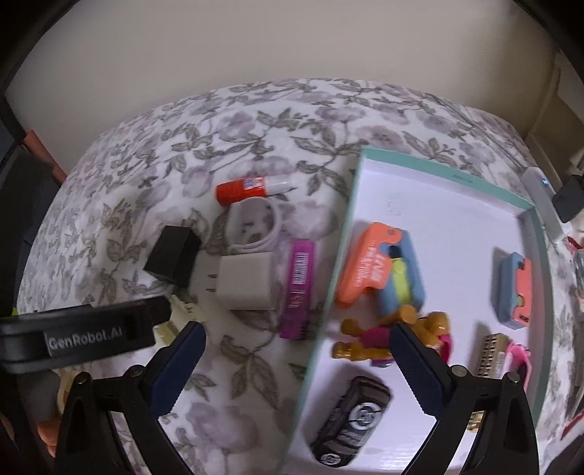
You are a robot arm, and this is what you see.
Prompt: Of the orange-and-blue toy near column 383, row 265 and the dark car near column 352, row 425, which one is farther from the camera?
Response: orange-and-blue toy

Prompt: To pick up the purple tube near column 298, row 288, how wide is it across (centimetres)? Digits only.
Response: 2.0

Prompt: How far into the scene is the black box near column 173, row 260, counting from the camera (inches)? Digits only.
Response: 6.9

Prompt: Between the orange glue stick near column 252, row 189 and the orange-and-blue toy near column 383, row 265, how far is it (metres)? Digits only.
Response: 0.138

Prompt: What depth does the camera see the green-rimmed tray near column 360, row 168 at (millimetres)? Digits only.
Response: 184

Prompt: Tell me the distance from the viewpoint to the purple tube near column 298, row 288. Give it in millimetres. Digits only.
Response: 169

